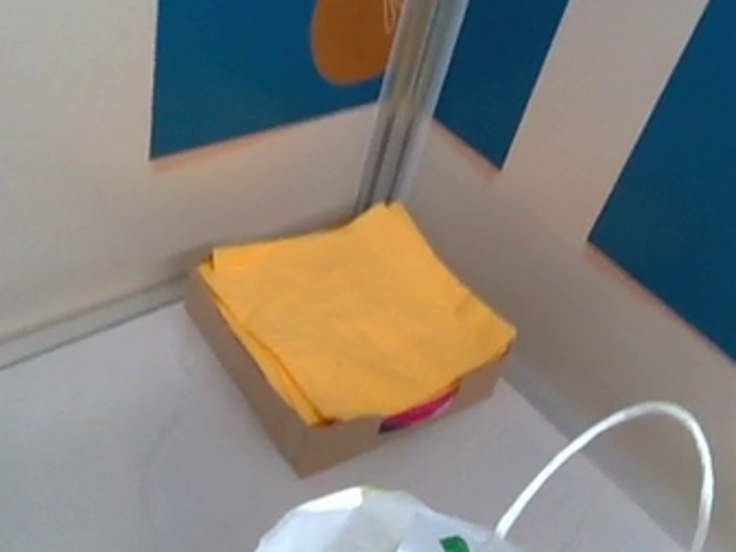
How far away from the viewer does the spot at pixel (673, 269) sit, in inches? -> 28.1 in
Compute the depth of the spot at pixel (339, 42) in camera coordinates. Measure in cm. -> 78.4 cm
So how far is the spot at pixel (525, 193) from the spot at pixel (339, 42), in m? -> 0.219 m
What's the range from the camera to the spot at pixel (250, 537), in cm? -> 63.0 cm
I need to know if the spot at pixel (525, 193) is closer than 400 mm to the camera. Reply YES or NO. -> NO
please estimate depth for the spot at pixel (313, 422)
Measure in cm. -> 65.9 cm
